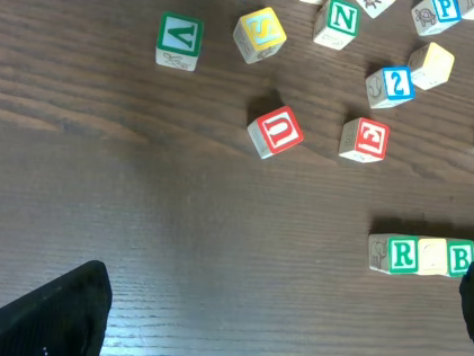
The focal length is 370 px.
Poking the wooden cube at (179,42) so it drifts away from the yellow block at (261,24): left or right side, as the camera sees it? Right.
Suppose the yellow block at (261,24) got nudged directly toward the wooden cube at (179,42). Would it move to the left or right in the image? Left.
